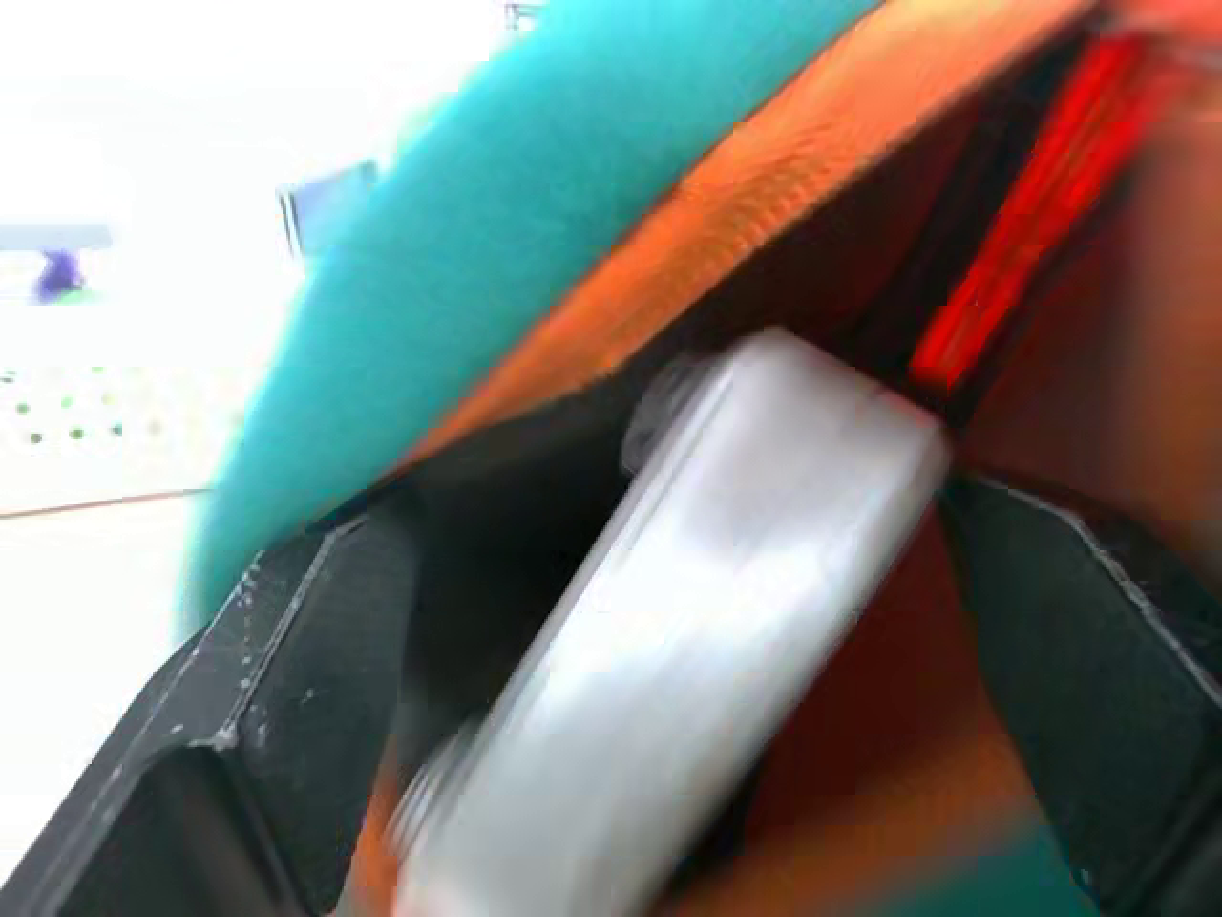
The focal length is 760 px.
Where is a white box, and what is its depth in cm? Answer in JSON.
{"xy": [724, 614], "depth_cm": 8.6}
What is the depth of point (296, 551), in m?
0.074
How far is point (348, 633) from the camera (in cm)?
7.5
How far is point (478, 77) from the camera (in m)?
0.068
